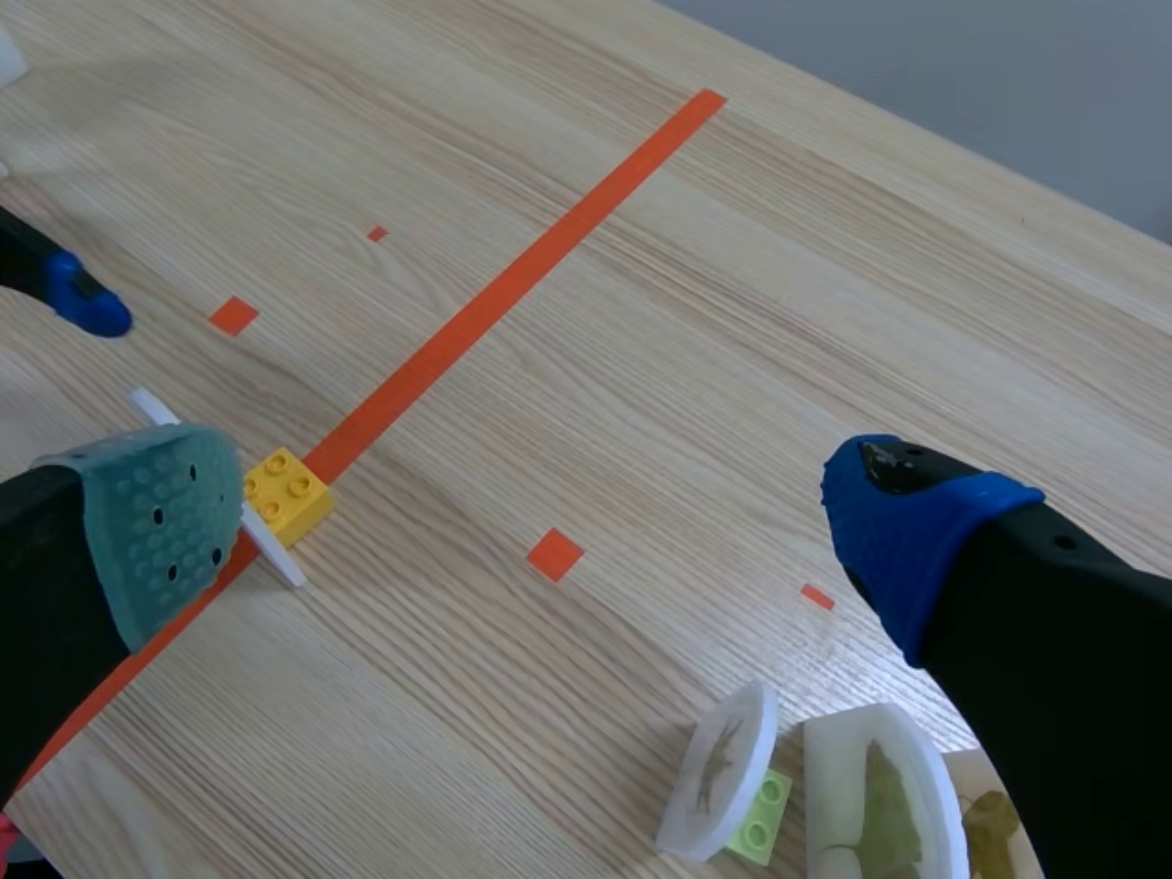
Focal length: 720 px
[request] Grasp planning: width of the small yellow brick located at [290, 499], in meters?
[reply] 0.028
